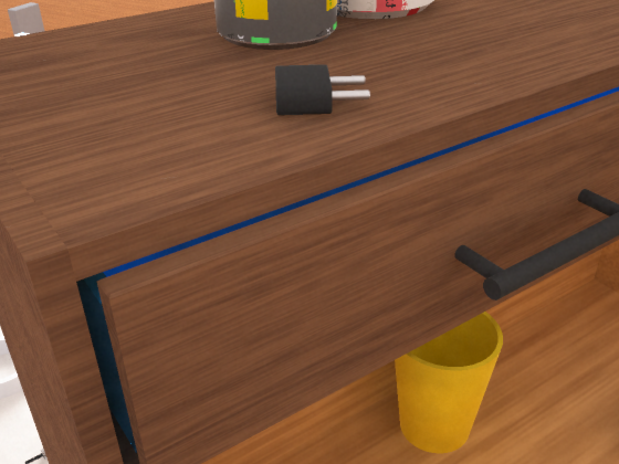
Operator: Find the depth of the cup near column 447, row 391. Use centimeters. Just the number.
Robot: 39.7
Operator: At what distance from the camera does the plug near column 312, row 90 appear? Use centimeters. Just the number.
Robot: 30.3
Operator: What's the depth of the spot at column 290, row 354 in this frame? Use centimeters. Just the number.
Robot: 29.3
